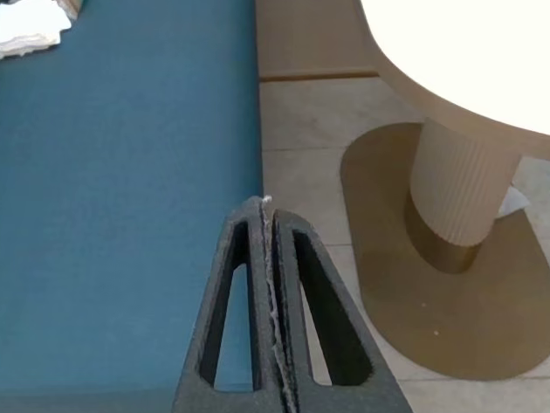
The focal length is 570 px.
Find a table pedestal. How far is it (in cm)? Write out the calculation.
Pixel: (460, 289)
Endpoints: (358, 269), (534, 234)
Apparent size = √((534 − 358)² + (269 − 234)²) = 179 px
Actual size ≈ 40.4 cm
Distance = focal length × actual size / apparent size = 570 × 40.4 / 179 = 128.6 cm
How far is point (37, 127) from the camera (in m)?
0.879
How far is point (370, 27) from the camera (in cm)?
44.4
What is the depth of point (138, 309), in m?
0.638
